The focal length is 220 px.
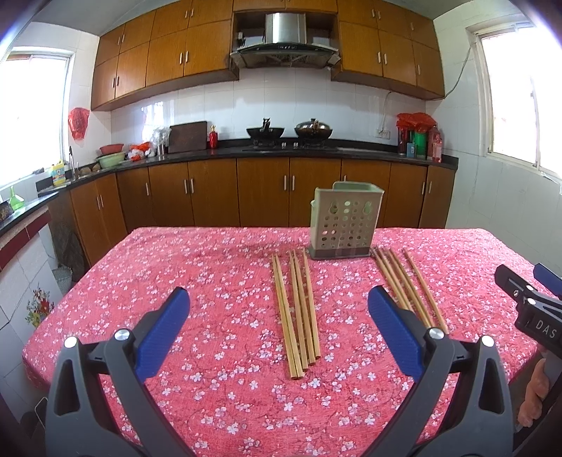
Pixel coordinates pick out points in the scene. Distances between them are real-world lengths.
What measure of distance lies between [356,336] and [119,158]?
2511 mm

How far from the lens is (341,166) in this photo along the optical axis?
4.905 ft

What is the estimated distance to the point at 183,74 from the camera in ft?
4.430

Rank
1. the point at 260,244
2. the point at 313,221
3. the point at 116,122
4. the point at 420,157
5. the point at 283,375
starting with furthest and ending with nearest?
the point at 116,122 → the point at 420,157 → the point at 260,244 → the point at 313,221 → the point at 283,375

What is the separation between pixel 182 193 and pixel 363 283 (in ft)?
5.160

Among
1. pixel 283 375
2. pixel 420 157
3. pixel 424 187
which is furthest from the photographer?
pixel 420 157

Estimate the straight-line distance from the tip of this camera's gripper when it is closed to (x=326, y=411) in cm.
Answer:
15.6

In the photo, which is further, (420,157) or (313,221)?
(420,157)

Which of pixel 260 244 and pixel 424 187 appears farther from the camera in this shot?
pixel 424 187

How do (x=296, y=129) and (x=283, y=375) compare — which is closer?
(x=283, y=375)

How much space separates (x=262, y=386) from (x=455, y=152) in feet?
7.418

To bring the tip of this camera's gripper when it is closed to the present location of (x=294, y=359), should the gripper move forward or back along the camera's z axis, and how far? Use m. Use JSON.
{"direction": "forward", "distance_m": 0.086}

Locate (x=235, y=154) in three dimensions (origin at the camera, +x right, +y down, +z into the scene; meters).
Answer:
(-0.316, -0.538, 1.463)

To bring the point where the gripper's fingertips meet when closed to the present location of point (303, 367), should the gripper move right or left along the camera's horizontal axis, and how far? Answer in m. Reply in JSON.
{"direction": "right", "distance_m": 0.026}

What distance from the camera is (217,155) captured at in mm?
1465

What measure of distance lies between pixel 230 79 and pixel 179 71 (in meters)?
0.511

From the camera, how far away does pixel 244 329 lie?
262mm

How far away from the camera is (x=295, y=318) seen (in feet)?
0.922

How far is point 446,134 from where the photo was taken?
4.938ft

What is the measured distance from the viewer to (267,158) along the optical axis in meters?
1.474

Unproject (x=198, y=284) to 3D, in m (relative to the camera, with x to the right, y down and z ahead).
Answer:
(-0.139, 0.094, 0.345)

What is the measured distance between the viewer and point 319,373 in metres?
0.199

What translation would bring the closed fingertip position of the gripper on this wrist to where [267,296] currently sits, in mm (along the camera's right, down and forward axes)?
(-19, 70, 195)

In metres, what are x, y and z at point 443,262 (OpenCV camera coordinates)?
(0.378, 0.077, 0.391)

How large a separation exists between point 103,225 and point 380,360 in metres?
1.972

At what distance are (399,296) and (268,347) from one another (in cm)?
22.3

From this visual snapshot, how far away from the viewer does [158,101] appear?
174.9cm
